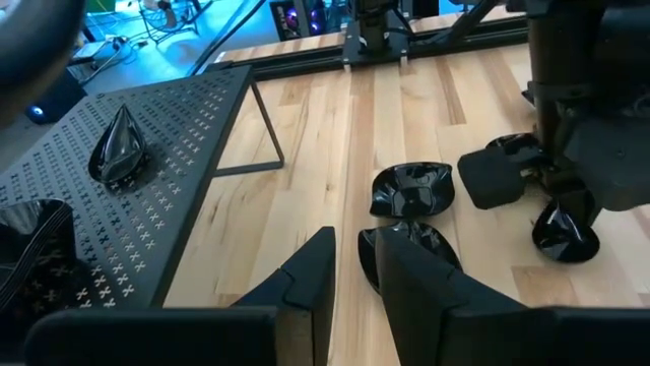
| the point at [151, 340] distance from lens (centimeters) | 4 |
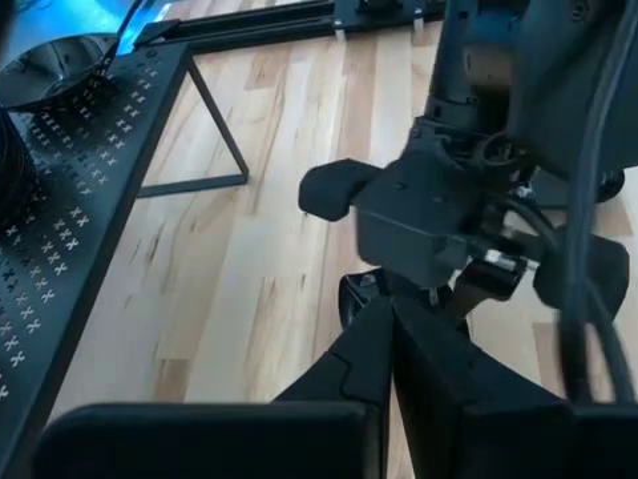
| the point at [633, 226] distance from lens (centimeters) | 33 |
